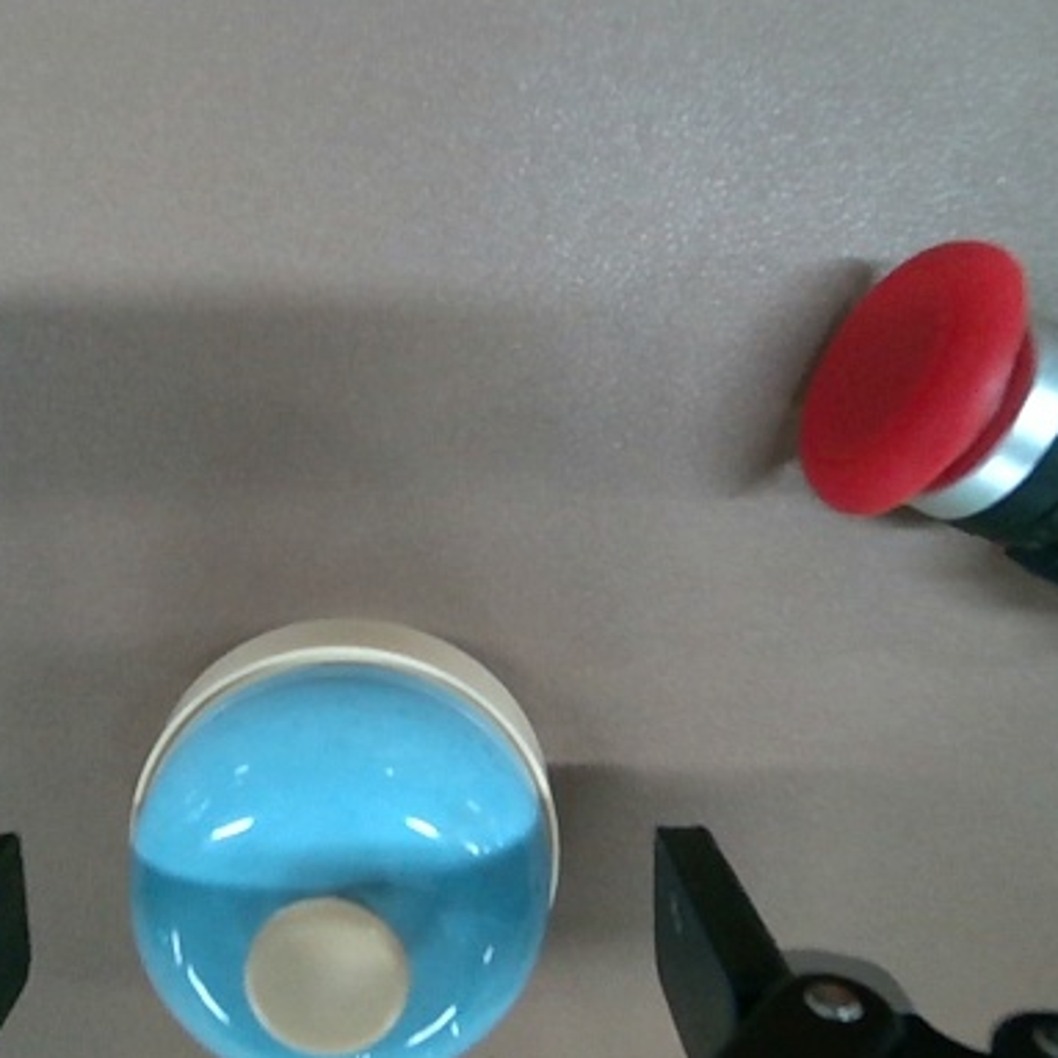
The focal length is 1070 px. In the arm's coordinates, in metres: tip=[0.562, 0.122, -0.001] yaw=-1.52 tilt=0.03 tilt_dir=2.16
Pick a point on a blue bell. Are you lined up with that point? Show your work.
Blue bell: pixel (341, 896)
Spot straight below the gripper: (339, 849)
Offset right in the image ≈ 0.004 m
Offset up in the image ≈ 0.011 m (measured parallel to the ground, though from here the point appears below the landing spot)
Image right, in the arm's axes = (cos(yaw), sin(yaw)) = (cos(-1.52), sin(-1.52)) = (0.051, -0.999)
Image up, in the arm's axes = (-sin(yaw), cos(yaw)) = (0.999, 0.051)
Move = offset right × image right + offset up × image up = 0.004 × (0.051, -0.999) + 0.011 × (0.999, 0.051) = (0.011, -0.003) m
Target = tip + move = (0.562, 0.122) + (0.011, -0.003) = (0.573, 0.119) m
Distance to move = √(0.011² + (-0.003)²) = 0.011 m
Lined up (within 0.02 m)? 0.011 < 0.02, so yes
